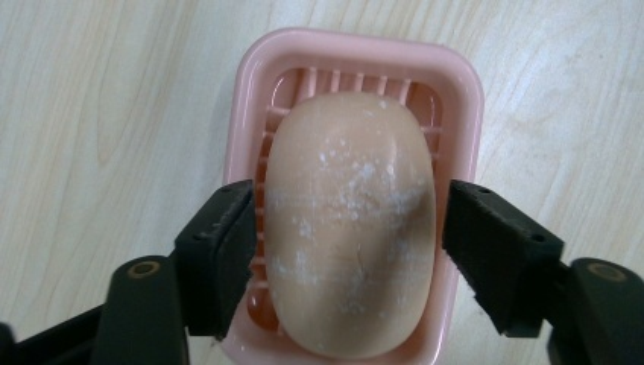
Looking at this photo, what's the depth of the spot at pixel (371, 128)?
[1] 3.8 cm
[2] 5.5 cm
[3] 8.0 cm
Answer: [3]
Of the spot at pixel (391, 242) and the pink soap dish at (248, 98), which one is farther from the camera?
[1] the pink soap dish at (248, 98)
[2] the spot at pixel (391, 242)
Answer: [1]
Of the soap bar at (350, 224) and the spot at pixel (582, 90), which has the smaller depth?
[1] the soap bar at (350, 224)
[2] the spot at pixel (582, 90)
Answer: [1]
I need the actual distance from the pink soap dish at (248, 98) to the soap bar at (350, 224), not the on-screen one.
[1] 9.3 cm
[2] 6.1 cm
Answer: [2]
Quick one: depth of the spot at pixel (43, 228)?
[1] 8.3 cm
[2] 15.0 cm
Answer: [2]
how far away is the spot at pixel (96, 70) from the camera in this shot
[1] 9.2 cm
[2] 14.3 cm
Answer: [2]
